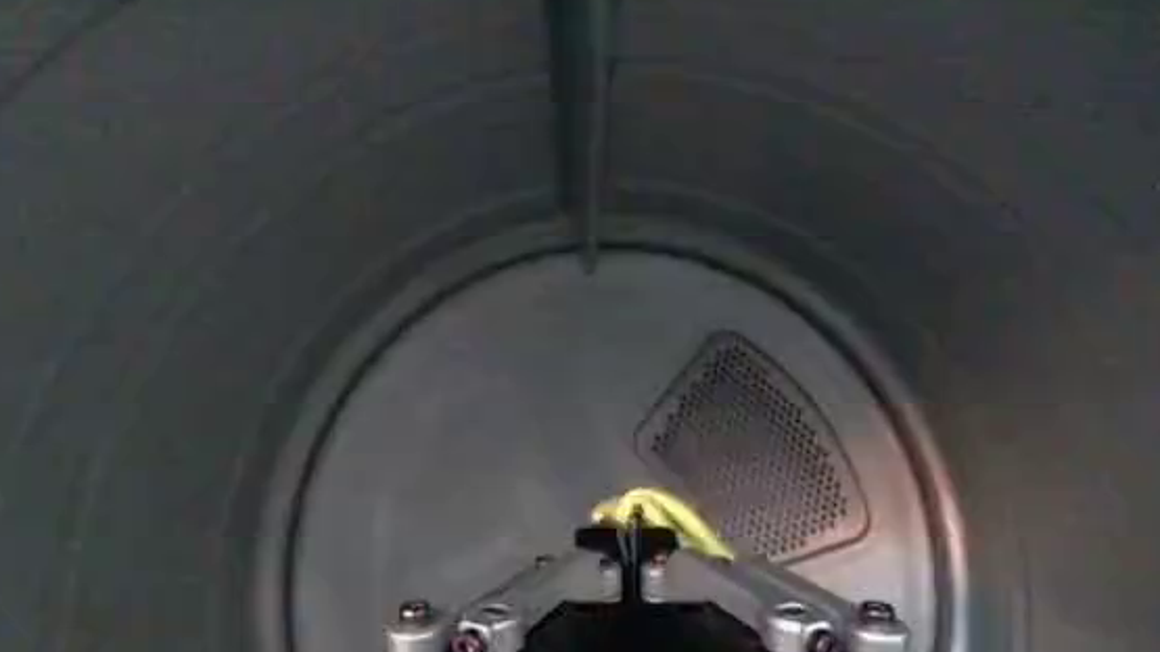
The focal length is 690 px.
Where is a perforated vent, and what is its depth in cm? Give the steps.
Pixel: (751, 448)
Opposite edges: (675, 378), (849, 541)
Size in the image = sqrt((849 - 675)**2 + (541 - 378)**2) = 238 px
Real size ~ 22.7 cm
Depth = focal length * real size / size in the image = 690 * 22.7 / 238 = 65.8 cm
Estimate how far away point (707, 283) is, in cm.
66.8
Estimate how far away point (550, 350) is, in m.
0.685
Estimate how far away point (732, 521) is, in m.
0.679
